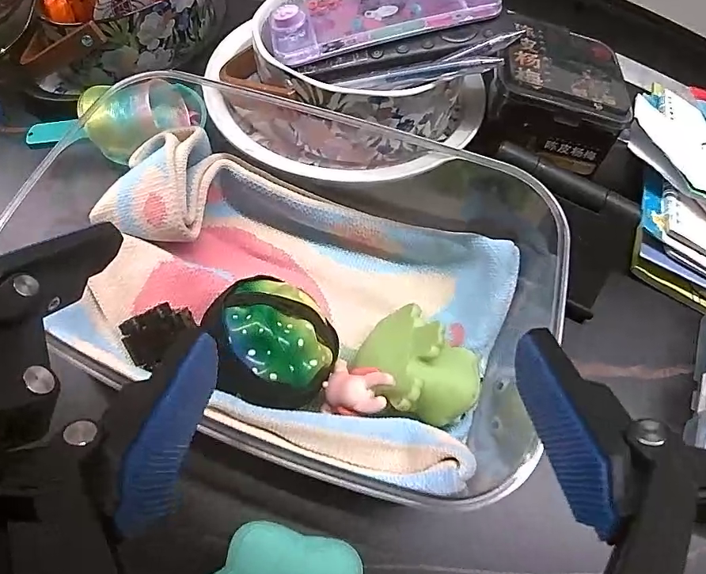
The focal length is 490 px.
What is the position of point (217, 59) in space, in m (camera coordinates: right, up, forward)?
(-0.106, 0.170, 0.332)

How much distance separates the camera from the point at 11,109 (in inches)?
12.89

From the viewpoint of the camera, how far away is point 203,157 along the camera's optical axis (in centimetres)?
25.2

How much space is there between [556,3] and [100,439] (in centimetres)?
146.6

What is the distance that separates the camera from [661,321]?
0.932 feet

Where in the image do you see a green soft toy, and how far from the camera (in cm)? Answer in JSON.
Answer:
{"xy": [420, 365], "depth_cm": 21.4}

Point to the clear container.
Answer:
(553, 240)

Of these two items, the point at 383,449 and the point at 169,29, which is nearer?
the point at 383,449

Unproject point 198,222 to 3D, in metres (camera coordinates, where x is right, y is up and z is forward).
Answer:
(-0.082, 0.033, 0.248)

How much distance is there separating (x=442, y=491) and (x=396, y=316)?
0.09 metres

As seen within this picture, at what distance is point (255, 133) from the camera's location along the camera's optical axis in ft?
0.94

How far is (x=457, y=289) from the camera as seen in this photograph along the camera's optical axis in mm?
261

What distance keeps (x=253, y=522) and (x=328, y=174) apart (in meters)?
0.20

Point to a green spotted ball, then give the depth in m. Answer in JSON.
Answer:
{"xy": [274, 346], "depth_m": 0.195}

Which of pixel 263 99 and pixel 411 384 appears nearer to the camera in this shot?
pixel 411 384

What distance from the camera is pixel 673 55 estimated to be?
1067 millimetres

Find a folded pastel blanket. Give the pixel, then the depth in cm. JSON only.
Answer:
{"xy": [301, 253], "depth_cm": 27.8}

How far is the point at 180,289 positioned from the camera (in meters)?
0.25

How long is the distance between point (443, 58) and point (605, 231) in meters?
0.15

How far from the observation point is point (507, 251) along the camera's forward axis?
233 millimetres

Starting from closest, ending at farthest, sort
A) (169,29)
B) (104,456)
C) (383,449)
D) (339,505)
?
(104,456)
(383,449)
(339,505)
(169,29)

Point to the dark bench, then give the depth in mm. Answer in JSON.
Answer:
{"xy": [618, 343], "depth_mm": 276}
